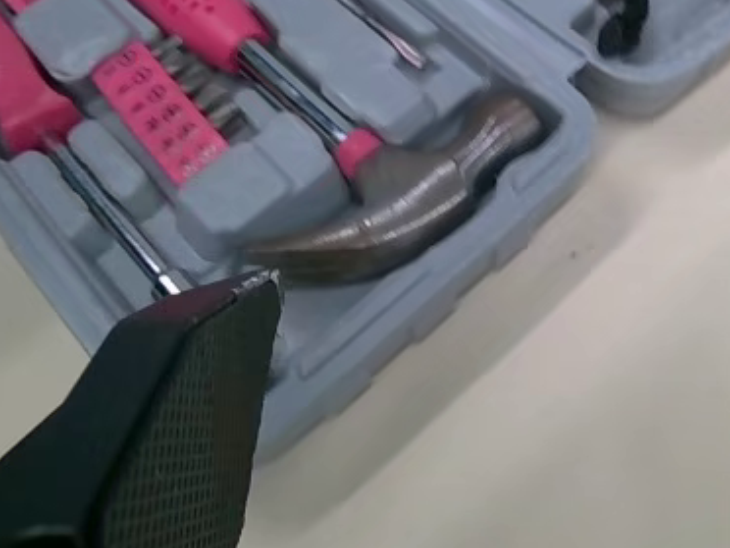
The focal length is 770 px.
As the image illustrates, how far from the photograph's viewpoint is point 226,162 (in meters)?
0.190

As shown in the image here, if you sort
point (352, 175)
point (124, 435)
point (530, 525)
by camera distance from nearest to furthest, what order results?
1. point (124, 435)
2. point (530, 525)
3. point (352, 175)

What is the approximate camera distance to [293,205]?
0.606ft

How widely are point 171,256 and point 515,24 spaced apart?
0.336 feet

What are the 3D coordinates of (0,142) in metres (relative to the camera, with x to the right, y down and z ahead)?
(-0.093, -0.035, 0.210)

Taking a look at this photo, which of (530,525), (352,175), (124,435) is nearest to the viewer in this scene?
(124,435)

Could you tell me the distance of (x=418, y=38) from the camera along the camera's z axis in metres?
0.200

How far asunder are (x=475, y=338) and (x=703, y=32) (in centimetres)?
9.6

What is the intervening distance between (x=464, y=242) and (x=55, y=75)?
0.397ft

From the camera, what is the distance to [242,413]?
0.297 ft

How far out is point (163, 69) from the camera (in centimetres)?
20.8

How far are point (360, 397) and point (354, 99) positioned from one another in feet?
0.242

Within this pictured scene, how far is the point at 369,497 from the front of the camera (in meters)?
0.165

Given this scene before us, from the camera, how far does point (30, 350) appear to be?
0.194m

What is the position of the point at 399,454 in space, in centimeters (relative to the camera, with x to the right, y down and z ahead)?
(0.8, 3.8, 16.7)

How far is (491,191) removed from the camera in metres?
0.179

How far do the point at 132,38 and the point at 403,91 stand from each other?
7.6cm

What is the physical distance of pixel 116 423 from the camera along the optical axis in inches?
2.64

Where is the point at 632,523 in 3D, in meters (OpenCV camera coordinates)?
(0.054, 0.050, 0.153)

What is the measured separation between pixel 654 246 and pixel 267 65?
0.109 m

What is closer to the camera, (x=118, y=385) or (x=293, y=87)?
(x=118, y=385)

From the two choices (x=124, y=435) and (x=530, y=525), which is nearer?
(x=124, y=435)

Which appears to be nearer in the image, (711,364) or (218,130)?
(711,364)
